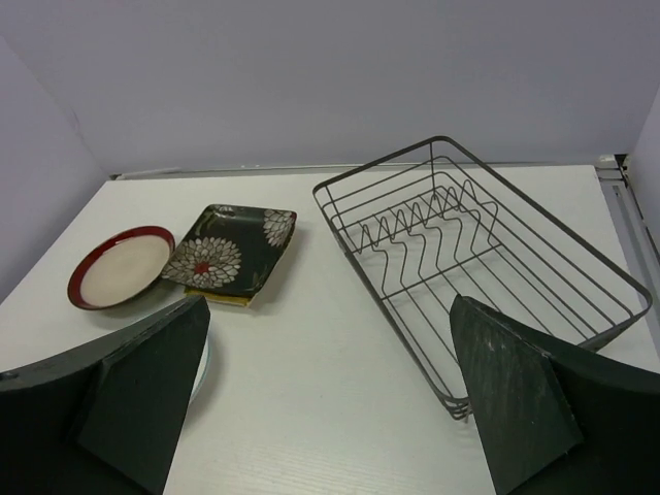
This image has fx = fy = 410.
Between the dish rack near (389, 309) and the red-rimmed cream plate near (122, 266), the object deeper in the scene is the red-rimmed cream plate.
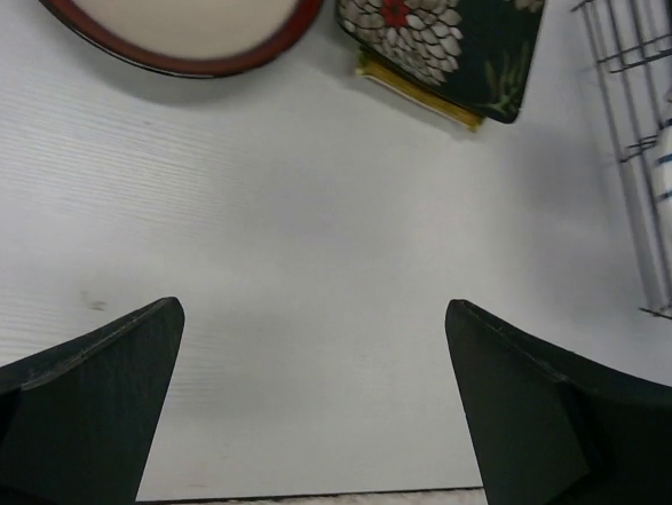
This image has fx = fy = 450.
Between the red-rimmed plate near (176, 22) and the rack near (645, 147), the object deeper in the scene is the rack.
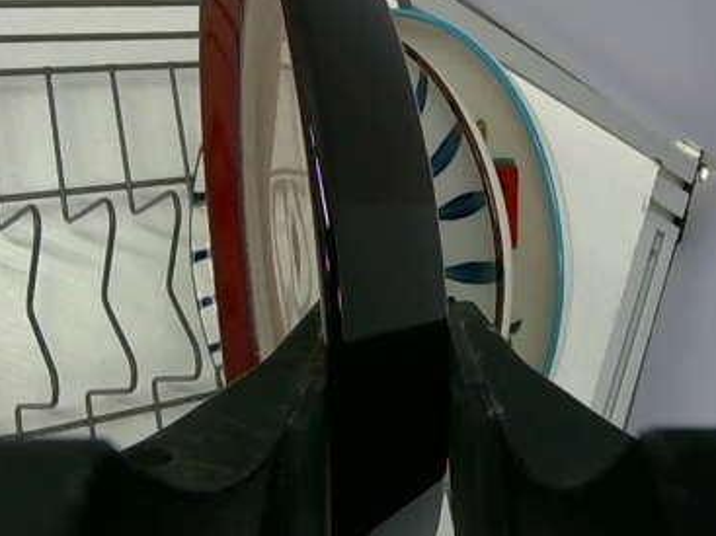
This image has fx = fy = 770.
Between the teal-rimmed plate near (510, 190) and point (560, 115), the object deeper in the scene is point (560, 115).
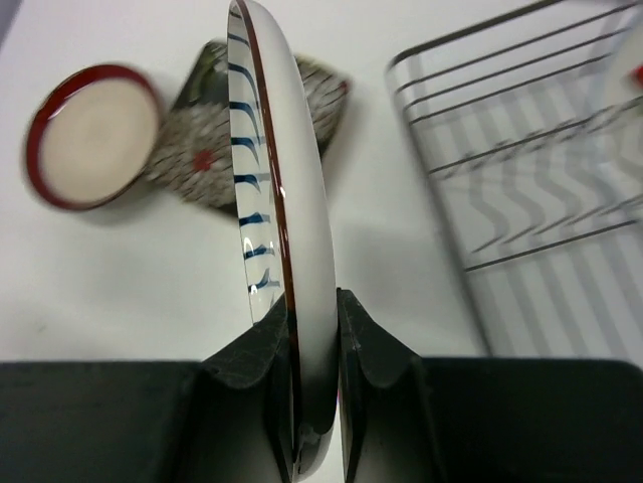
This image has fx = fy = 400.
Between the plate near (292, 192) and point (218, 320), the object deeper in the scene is point (218, 320).
